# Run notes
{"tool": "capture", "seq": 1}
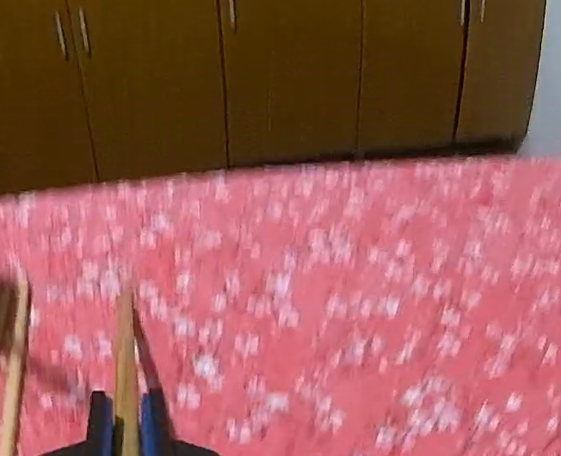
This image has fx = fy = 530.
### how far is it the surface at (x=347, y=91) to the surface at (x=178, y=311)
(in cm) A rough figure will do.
136 centimeters

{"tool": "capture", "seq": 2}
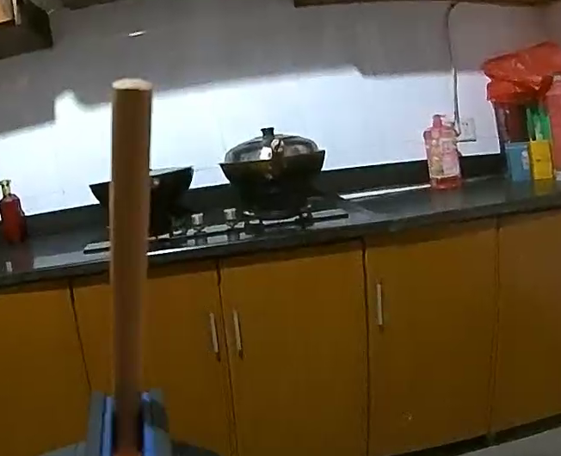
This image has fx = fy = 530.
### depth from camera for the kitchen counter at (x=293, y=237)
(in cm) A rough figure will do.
132 centimeters

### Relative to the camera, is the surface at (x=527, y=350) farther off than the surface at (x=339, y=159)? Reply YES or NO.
NO

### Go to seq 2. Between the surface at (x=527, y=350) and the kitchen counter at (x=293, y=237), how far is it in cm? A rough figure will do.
83 centimeters

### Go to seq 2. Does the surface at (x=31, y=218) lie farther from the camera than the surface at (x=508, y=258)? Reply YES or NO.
YES

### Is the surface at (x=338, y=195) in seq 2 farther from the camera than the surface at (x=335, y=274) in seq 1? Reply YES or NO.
YES

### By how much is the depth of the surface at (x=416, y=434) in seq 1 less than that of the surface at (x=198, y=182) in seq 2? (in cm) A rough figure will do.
160 centimeters

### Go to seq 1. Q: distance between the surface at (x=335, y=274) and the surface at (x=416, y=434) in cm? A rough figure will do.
12 centimeters

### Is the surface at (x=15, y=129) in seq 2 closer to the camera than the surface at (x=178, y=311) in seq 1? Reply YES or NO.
NO

